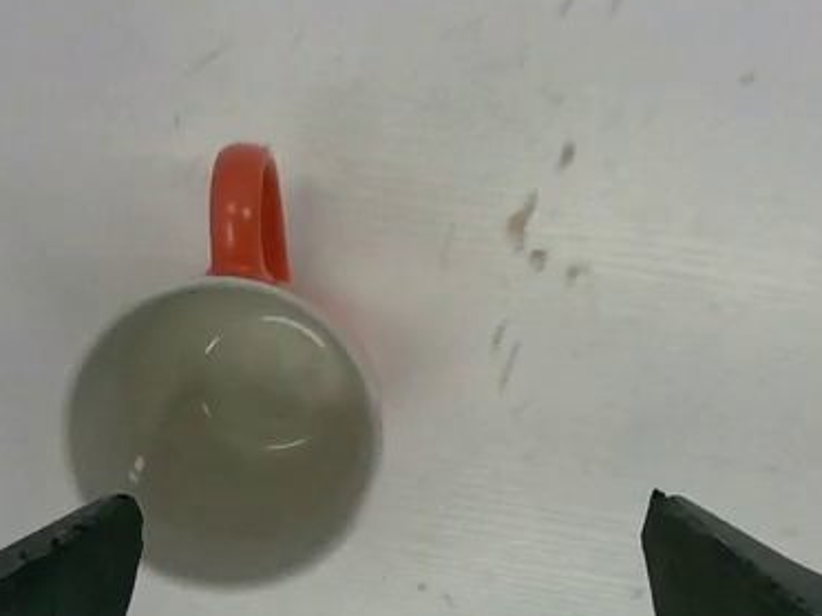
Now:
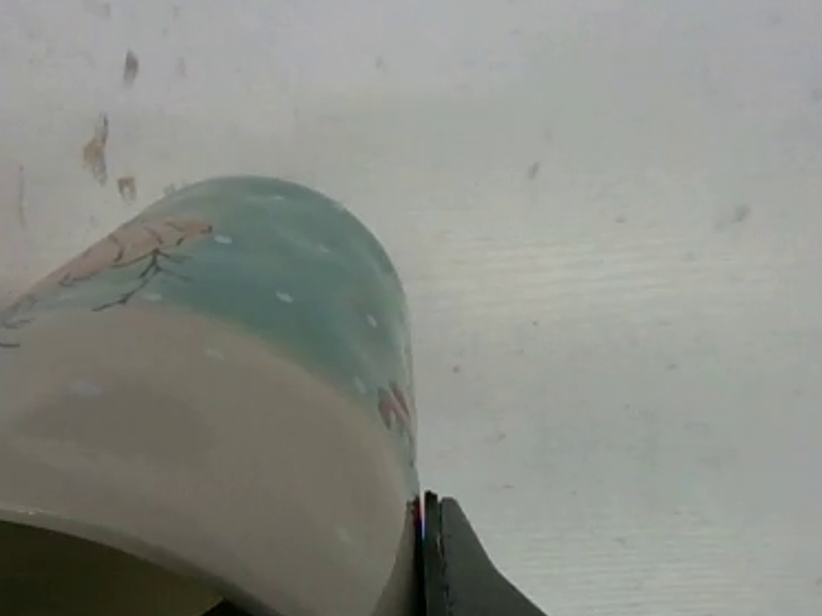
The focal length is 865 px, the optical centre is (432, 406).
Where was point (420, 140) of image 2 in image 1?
[791, 264]
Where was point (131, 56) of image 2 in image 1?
[566, 141]
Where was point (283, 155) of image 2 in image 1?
[673, 254]
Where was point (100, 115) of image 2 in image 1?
[527, 188]
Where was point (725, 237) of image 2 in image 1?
out of view
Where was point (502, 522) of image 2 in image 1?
hidden
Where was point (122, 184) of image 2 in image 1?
[531, 251]
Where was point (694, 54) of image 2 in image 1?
out of view
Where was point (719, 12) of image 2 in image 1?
out of view
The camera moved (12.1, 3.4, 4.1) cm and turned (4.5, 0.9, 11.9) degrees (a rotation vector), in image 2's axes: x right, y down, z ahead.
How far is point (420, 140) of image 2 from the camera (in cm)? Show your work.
In image 1: (791, 264)
Lens distortion: small
Without the rotation = (791, 264) rotated by (-4.5, -0.9, -11.9) degrees = (742, 265)
Shift in x = 742 - 420 = 322 px
Pixels from centre = 742 - 432 = 310 px
Depth = (focal length * move right - pixels from centre * move ahead) / shift = (865 * 12.1 - 310 * 4.1) / 322 = (10466.5 - 1271) / 322 = 9195.5 / 322 = 28.6 cm
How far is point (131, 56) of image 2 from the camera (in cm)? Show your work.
In image 1: (566, 141)
Lens distortion: small
Without the rotation = (566, 141) rotated by (-4.5, -0.9, -11.9) degrees = (500, 194)
Shift in x = 500 - 131 = 369 px
Pixels from centre = 500 - 432 = 68 px
Depth = (focal length * move right - pixels from centre * move ahead) / shift = (865 * 12.1 - 68 * 4.1) / 369 = (10466.5 - 278.8) / 369 = 10187.7 / 369 = 27.6 cm
